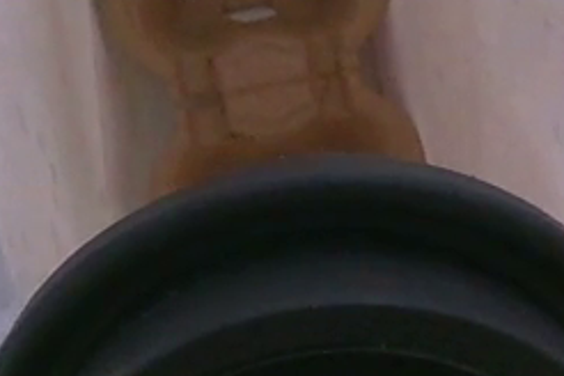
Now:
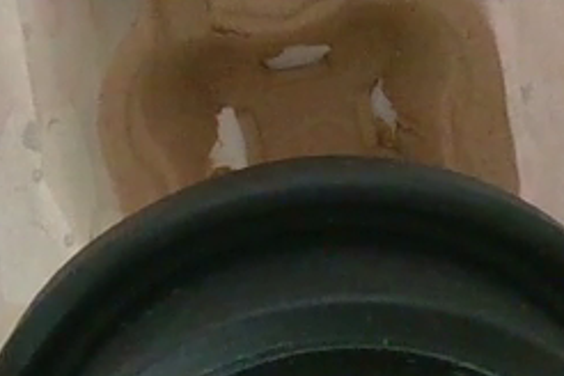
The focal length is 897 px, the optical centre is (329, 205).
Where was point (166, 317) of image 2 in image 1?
on the gripper
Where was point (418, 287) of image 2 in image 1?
on the gripper
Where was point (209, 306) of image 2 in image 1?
on the gripper
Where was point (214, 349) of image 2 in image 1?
moved
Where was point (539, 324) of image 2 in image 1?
on the gripper
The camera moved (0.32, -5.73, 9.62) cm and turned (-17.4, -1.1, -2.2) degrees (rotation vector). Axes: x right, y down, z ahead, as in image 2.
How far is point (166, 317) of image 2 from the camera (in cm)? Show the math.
In image 1: it moves with the camera, so can't triangulate
Depth ≈ 8.6 cm
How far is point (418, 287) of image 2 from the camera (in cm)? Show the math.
In image 1: it moves with the camera, so can't triangulate
Depth ≈ 8.3 cm
